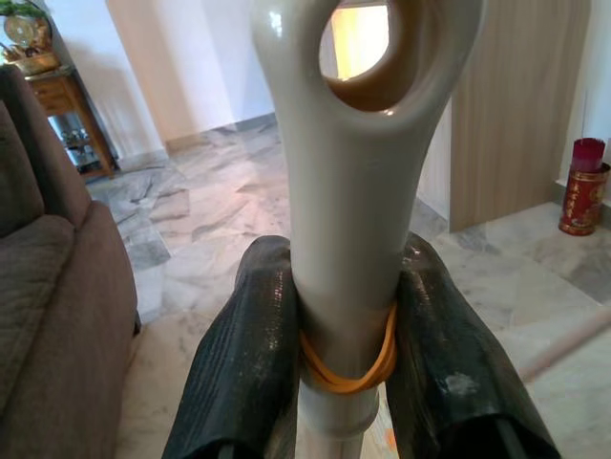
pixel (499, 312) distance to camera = 41.7 in.
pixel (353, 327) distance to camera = 2.8 in.
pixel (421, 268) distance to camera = 2.9 in.
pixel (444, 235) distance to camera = 54.8 in.
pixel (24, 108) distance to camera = 35.5 in.
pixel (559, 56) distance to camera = 45.7 in.
